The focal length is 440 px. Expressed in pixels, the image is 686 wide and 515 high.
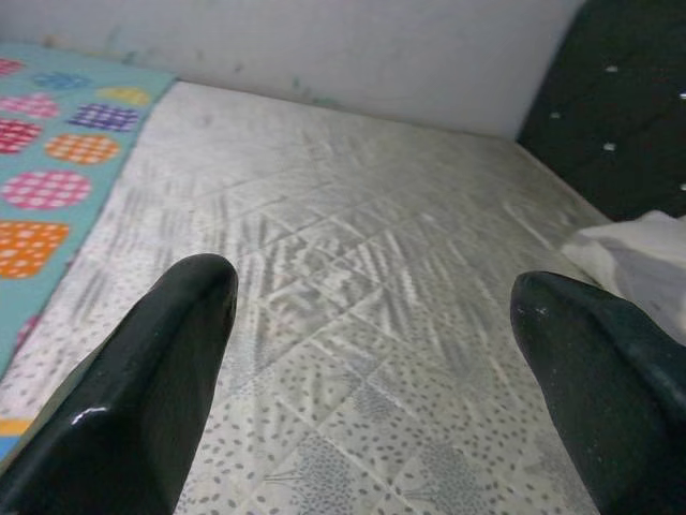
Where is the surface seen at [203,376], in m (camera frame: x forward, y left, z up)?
(0.082, 0.028, -0.022)

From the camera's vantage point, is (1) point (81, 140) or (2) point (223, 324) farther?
(1) point (81, 140)

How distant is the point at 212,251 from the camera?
679 mm

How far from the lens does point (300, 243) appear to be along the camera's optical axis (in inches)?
29.79

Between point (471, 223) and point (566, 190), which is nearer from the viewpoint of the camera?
point (471, 223)

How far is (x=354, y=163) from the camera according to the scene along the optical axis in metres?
1.097

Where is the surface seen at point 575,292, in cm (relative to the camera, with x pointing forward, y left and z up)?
(8.4, -4.4, -0.7)

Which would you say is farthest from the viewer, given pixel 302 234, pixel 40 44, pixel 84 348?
pixel 40 44

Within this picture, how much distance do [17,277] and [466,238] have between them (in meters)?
0.770

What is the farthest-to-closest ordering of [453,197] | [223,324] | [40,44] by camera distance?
[40,44], [453,197], [223,324]

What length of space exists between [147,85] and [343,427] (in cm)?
109.2

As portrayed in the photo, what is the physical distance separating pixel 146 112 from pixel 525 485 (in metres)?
1.073

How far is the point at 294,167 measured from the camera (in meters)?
0.993

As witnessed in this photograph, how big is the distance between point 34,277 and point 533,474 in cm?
65.9

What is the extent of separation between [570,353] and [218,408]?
0.454 metres

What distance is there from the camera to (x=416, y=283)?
739 millimetres

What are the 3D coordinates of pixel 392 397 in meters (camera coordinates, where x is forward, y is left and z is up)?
(0.534, -0.054, -0.171)

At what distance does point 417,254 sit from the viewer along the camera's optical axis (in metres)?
0.818

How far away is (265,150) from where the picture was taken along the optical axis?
1.033 metres

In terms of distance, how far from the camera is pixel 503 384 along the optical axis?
1.957 ft

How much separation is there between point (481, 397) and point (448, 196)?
1.997 feet

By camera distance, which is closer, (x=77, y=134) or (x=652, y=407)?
(x=652, y=407)

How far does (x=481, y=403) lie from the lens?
55.9 centimetres
